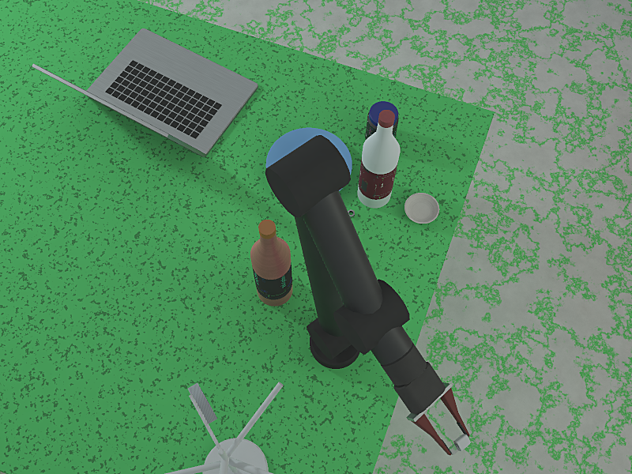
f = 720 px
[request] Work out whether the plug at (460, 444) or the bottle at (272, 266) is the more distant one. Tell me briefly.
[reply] the bottle
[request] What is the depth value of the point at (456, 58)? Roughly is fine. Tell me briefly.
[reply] It's about 2.7 m away.
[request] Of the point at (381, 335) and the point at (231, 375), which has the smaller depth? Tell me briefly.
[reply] The point at (381, 335) is nearer.
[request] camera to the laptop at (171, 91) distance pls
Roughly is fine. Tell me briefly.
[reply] It's 1.7 m away.
